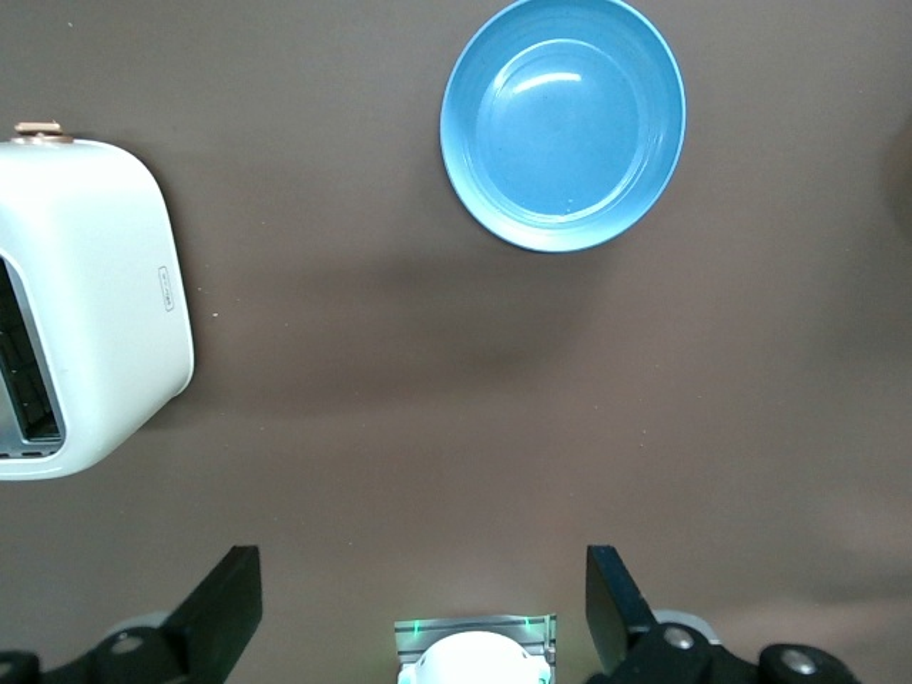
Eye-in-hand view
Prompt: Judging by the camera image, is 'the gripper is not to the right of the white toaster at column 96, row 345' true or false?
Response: false

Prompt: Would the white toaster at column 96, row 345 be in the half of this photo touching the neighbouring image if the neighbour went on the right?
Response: no

